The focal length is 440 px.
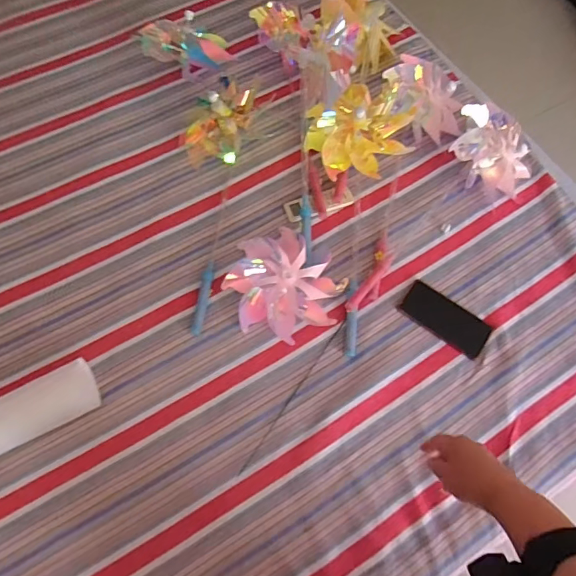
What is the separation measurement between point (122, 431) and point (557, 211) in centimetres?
91.2

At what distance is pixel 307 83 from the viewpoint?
0.89 m

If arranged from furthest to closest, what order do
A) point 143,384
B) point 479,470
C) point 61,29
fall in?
point 61,29 > point 143,384 > point 479,470

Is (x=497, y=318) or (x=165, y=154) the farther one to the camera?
(x=165, y=154)

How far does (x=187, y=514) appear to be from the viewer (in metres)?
0.67

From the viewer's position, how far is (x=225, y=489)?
0.68m

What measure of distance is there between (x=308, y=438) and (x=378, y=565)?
0.20m

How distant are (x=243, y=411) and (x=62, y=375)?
0.960 ft

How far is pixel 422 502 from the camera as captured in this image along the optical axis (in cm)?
69.1

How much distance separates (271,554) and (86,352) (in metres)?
0.45

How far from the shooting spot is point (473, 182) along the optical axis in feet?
2.86

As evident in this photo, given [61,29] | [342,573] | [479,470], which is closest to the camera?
[479,470]

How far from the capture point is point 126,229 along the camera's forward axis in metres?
0.86

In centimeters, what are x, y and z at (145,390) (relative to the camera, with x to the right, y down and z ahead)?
(-23.8, 17.1, 73.5)

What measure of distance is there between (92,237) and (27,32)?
1.838ft

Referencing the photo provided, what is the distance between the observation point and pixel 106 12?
1013 millimetres

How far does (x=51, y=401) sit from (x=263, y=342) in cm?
35.0

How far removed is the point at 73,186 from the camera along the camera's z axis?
0.91m

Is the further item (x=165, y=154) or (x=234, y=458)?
(x=165, y=154)

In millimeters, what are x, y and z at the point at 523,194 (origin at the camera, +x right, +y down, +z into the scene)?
(488, -193, 908)

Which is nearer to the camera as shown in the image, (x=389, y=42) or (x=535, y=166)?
(x=535, y=166)

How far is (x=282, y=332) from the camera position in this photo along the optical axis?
2.539ft

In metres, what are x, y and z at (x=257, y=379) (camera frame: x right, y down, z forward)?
(-0.053, 0.155, 0.746)
